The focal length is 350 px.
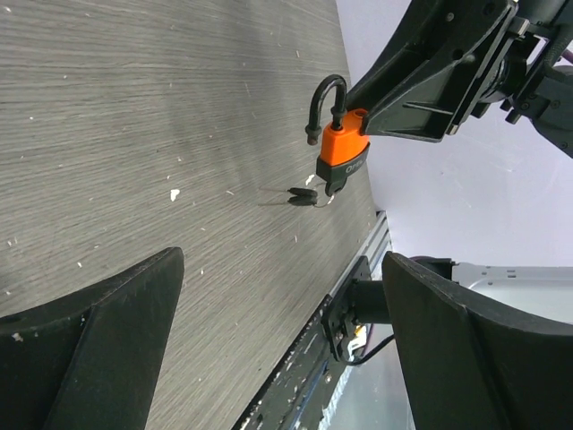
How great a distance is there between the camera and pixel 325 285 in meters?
0.467

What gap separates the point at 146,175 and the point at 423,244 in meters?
0.678

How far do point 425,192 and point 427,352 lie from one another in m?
0.690

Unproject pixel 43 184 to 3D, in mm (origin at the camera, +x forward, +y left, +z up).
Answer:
(176, 123, 16)

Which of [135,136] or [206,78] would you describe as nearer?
[135,136]

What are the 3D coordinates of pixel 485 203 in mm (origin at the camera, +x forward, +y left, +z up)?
(694, -396, 26)

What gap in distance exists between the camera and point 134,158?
0.741ft

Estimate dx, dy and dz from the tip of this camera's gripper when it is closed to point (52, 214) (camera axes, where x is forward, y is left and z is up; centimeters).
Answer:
(2.9, 11.8, 1.8)

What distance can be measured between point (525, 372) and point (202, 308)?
0.768ft

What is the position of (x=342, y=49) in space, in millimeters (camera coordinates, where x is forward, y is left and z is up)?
(642, -102, 307)

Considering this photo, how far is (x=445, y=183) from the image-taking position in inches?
28.12

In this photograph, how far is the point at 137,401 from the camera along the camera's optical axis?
0.104 metres

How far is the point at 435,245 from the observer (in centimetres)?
76.5

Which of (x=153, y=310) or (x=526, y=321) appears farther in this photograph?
(x=153, y=310)

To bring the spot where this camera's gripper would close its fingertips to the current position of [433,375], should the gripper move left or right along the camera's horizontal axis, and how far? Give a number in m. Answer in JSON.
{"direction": "right", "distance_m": 0.043}

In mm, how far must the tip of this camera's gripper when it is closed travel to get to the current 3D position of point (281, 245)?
230

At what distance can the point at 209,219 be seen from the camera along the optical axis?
283 mm

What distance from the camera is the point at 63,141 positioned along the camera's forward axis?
18.7cm

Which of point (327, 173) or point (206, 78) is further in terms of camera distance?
point (206, 78)

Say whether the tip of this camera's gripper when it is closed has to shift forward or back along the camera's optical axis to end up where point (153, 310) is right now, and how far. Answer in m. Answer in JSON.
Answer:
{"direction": "back", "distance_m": 0.034}

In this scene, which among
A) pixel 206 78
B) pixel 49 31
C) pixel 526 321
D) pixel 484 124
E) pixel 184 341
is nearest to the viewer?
pixel 526 321

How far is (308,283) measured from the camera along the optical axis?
0.423 m

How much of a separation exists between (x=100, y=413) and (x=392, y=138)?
720 millimetres

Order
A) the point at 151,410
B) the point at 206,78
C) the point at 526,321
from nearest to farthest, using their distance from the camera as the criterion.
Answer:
the point at 526,321 → the point at 151,410 → the point at 206,78

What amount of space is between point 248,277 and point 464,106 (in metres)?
0.227

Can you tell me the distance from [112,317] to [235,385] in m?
0.232

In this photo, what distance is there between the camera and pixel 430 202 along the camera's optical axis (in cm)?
74.0
